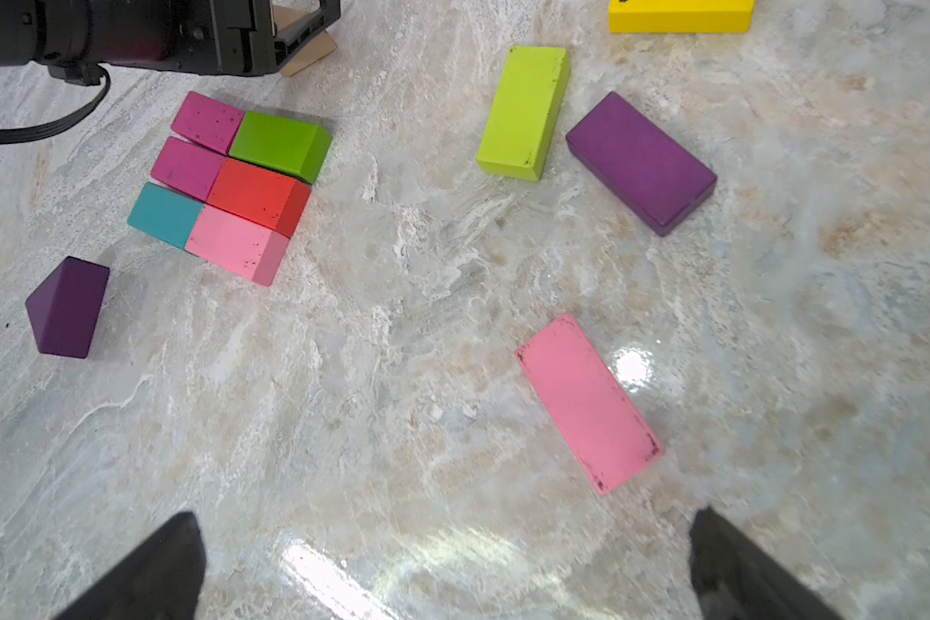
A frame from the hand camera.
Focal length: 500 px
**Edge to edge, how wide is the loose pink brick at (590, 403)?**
around 2.9 centimeters

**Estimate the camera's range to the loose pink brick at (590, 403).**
around 19.2 centimeters

